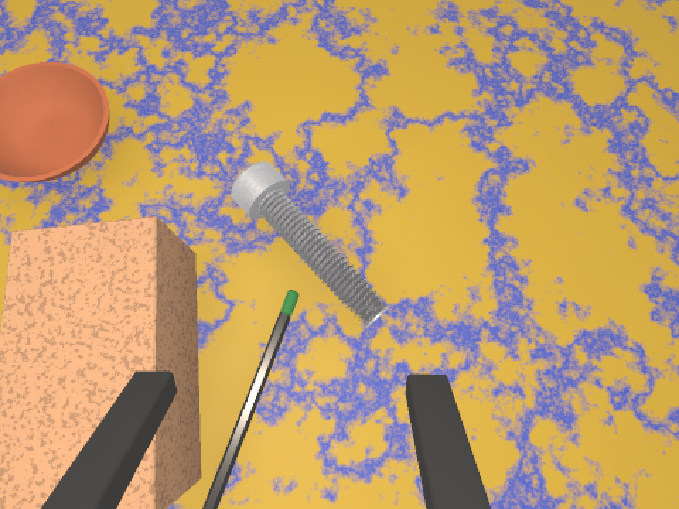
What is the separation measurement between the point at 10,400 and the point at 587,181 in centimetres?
33.2

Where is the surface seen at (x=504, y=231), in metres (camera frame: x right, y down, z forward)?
(0.104, -0.015, 0.249)

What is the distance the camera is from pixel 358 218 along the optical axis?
24.8 centimetres

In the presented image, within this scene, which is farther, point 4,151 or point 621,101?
point 621,101

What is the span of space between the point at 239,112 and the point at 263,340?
6.11 inches

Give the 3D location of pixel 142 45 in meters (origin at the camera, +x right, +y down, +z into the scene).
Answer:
(-0.143, -0.151, 0.280)

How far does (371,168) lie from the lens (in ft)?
0.847

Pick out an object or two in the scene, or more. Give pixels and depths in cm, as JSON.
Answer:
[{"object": "box", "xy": [86, 354], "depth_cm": 15.9}, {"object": "pencil", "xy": [251, 403], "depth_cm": 20.7}, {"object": "bolt", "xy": [304, 238], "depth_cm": 21.8}, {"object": "bowl", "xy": [37, 123], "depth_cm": 25.3}]

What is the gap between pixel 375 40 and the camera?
0.950 ft

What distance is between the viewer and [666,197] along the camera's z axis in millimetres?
261

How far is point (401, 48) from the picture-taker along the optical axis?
11.35 inches

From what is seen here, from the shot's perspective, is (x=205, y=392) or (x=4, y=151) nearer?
(x=205, y=392)

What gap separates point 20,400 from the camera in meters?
0.153

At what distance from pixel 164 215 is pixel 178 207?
0.010m

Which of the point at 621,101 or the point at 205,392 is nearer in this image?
the point at 205,392

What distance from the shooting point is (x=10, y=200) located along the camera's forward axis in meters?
0.241

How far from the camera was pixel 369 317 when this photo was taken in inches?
8.24

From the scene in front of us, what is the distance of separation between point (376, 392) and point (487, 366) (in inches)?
2.55
